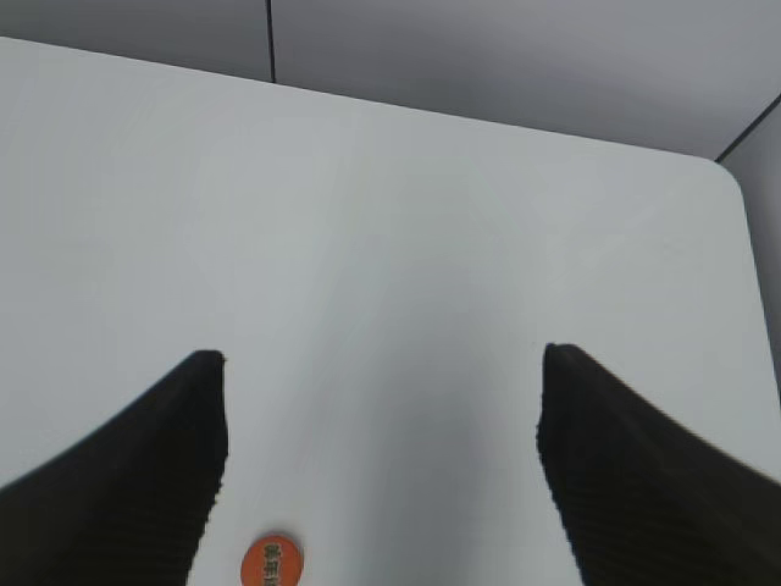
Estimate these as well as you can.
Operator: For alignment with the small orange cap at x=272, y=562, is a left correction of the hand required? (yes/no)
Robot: Yes
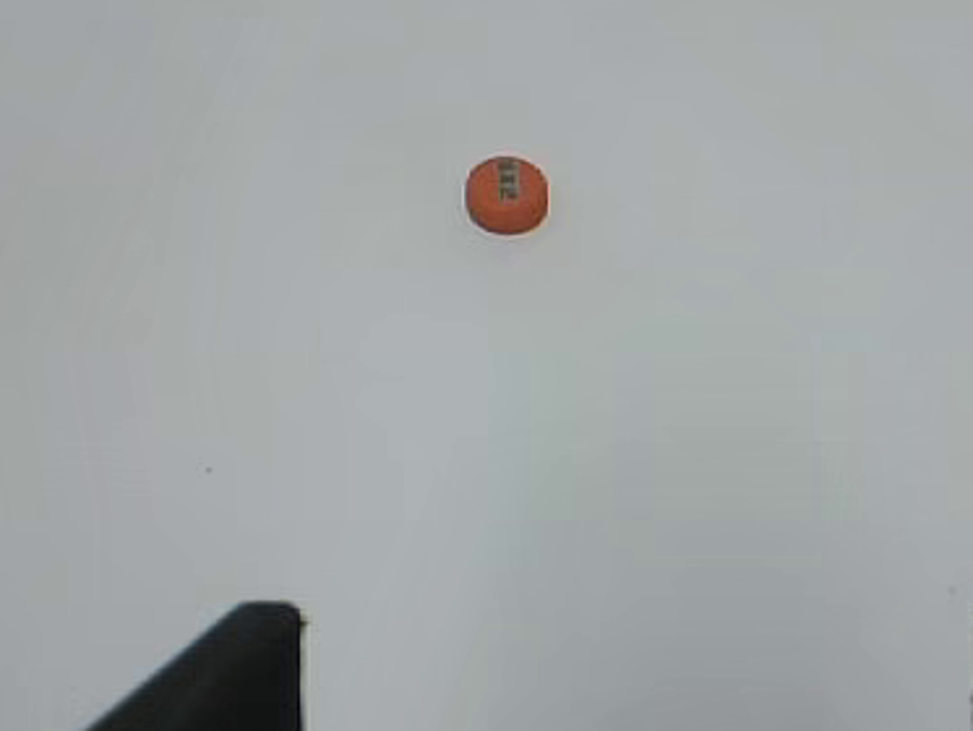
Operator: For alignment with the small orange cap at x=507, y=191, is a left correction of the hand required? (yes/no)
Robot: Yes
